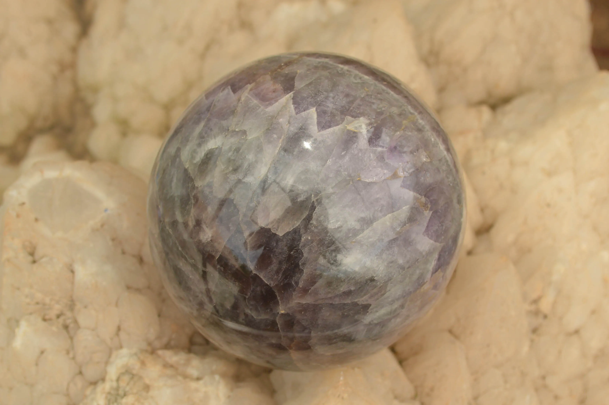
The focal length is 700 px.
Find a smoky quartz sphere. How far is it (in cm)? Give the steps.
Location: (306, 211)
Edge pixels: (194, 323), (416, 99)
Size in the image = sqrt((416 - 194)**2 + (323 - 99)**2) = 315 px
Actual size ~ 5.9 cm
Depth = focal length * actual size / size in the image = 700 * 5.9 / 315 = 13.1 cm
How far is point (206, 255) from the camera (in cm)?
13.2
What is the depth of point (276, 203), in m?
0.127
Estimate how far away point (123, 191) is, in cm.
17.8
